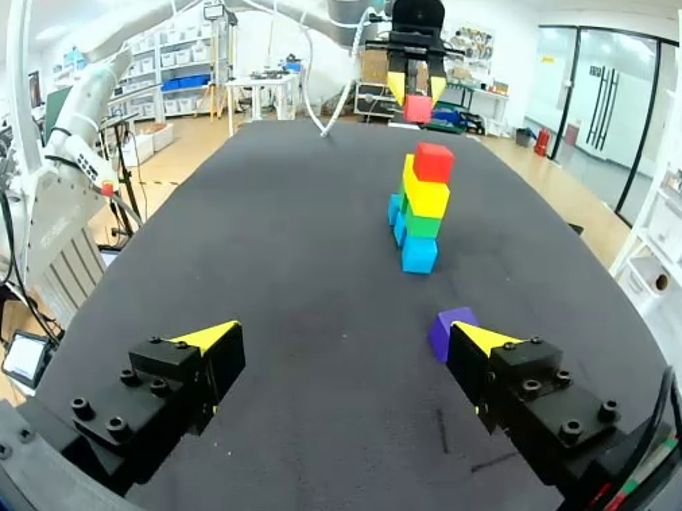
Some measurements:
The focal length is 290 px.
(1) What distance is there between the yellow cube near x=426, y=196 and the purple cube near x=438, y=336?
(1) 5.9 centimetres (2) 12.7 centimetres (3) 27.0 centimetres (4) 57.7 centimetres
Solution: 2
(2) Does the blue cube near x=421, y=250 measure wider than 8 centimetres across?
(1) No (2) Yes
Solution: 1
